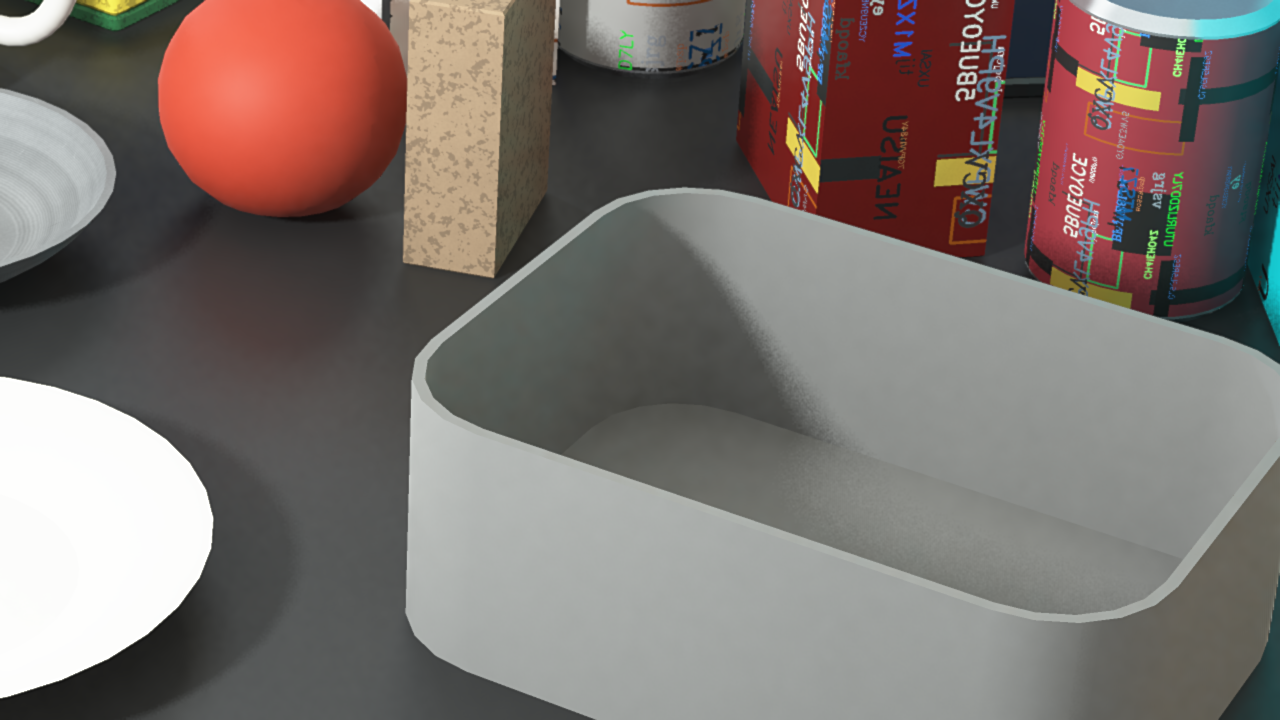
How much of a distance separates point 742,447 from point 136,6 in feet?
1.191

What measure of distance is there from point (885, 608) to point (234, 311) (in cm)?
32.2

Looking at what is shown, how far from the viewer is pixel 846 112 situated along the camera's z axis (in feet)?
3.795

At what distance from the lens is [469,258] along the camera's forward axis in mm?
1165

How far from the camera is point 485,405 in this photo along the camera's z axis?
39.84 inches

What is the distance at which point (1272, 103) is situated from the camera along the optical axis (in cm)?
114.8

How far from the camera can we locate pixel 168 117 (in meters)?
1.169

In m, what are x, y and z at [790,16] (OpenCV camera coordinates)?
(0.050, -0.115, 1.185)

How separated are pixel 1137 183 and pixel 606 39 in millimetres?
243

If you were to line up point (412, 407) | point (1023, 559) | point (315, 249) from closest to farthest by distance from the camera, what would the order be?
point (412, 407), point (1023, 559), point (315, 249)

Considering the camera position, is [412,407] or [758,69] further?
[758,69]

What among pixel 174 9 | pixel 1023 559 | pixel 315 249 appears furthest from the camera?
pixel 174 9

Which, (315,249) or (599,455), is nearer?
(599,455)

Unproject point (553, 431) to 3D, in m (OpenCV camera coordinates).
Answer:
(-0.026, 0.021, 1.059)

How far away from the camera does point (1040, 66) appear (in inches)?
51.71

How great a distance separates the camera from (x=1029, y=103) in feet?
4.280

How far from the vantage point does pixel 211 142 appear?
115.6cm

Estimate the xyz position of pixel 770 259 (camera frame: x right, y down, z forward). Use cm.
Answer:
(3.9, -3.0, 106.4)

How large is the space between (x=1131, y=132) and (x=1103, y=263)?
49mm

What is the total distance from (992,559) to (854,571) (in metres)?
0.147

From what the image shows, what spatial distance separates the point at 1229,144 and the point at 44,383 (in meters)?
0.382

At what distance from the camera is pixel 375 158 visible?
117.2cm
